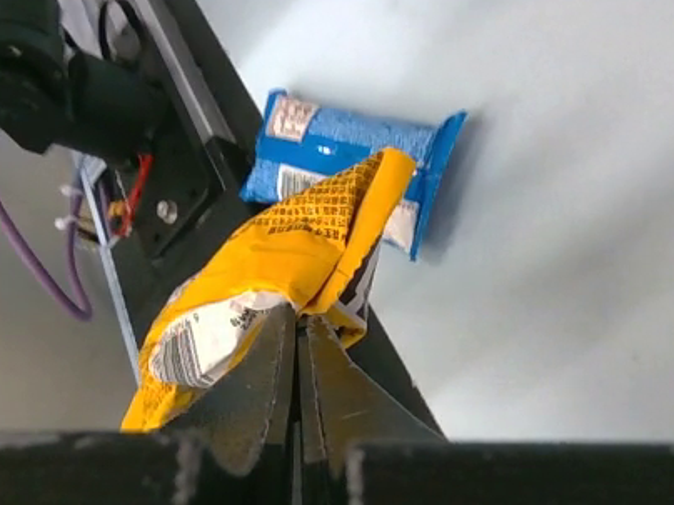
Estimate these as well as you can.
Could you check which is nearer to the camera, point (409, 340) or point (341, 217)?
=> The nearer to the camera, of point (409, 340) and point (341, 217), is point (341, 217).
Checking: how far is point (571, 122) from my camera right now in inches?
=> The distance between the lens and point (571, 122) is 10.1 in.
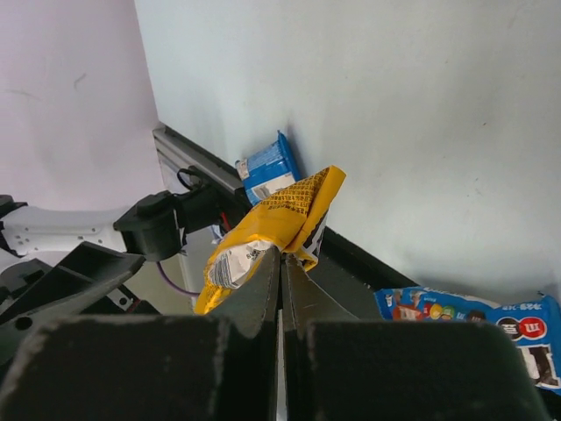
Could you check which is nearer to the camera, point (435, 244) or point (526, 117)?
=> The nearer to the camera, of point (435, 244) and point (526, 117), is point (526, 117).
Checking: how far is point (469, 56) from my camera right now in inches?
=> The distance between the lens and point (469, 56) is 7.3 in.
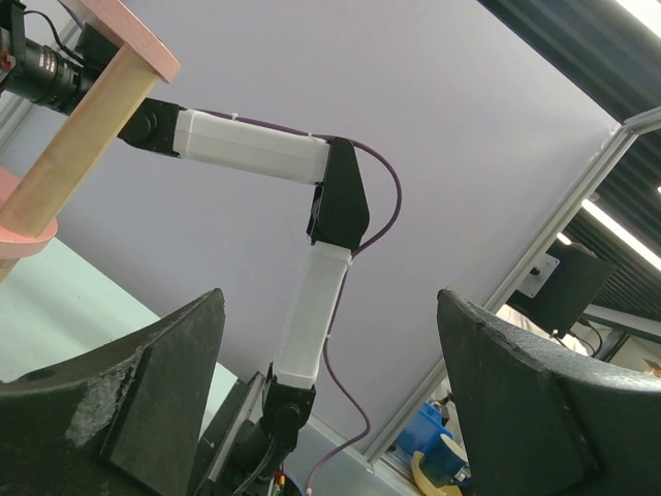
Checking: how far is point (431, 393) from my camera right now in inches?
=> The distance between the lens and point (431, 393) is 34.6 in.
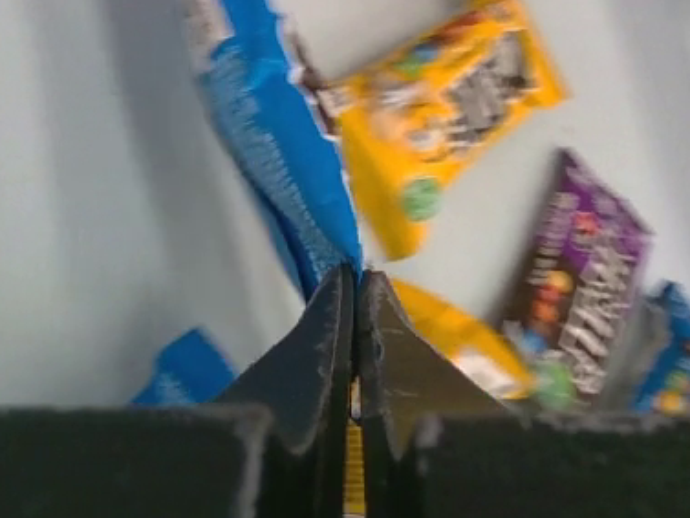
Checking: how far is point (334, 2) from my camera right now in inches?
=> The distance between the lens and point (334, 2) is 10.1 in.
